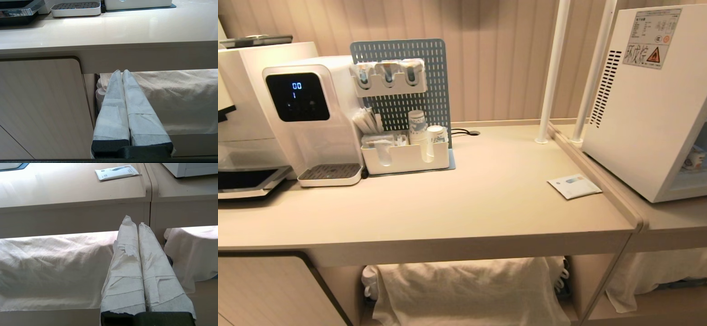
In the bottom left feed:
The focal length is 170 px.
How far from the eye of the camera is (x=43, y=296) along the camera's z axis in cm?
80.9

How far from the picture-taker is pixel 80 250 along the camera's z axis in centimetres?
74.0

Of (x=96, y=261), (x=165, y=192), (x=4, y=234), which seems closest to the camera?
(x=165, y=192)

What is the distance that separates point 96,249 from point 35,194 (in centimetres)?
31.6

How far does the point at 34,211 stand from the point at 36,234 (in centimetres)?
8.2

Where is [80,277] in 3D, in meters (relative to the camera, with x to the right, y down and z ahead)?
(-0.122, 0.140, 0.756)

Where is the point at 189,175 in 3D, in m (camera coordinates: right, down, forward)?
(0.212, -0.183, 0.433)

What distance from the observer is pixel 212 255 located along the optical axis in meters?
0.67

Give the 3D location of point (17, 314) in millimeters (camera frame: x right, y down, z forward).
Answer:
(-432, 332, 852)

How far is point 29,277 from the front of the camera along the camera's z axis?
0.80m

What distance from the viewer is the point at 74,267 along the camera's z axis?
2.440ft

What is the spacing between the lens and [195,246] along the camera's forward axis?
0.66 meters

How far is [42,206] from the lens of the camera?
43.7 centimetres

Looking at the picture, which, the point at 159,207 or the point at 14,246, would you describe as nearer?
the point at 159,207

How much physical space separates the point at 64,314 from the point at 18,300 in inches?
8.48

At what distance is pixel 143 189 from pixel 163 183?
74 mm

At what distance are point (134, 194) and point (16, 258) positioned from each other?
2.032 feet

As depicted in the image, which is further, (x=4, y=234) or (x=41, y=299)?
(x=41, y=299)

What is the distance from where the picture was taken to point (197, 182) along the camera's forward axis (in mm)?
434

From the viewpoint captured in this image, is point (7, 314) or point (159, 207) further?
point (7, 314)

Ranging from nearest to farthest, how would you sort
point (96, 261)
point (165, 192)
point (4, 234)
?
point (165, 192), point (4, 234), point (96, 261)

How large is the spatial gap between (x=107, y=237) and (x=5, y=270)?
477 mm

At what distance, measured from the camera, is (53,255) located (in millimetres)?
759
